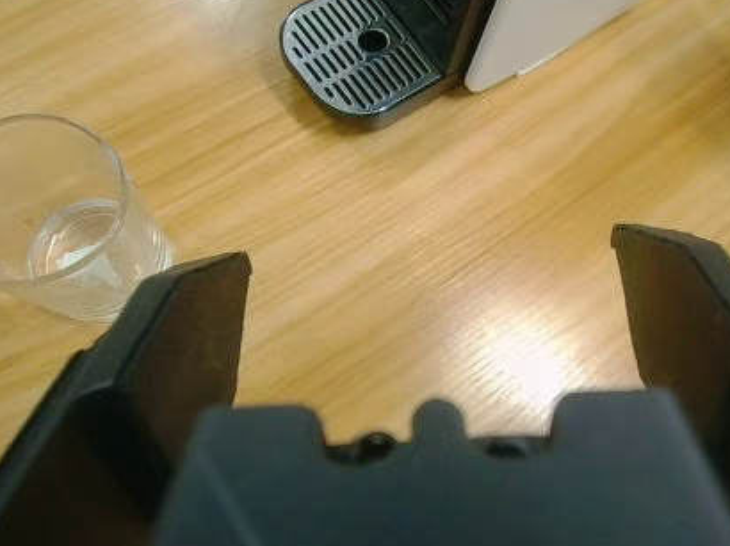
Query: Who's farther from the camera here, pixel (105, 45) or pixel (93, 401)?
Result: pixel (105, 45)
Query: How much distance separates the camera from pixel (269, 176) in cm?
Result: 32
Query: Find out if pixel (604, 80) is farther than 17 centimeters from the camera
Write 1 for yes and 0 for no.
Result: 1
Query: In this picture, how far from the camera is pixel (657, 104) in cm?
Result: 37
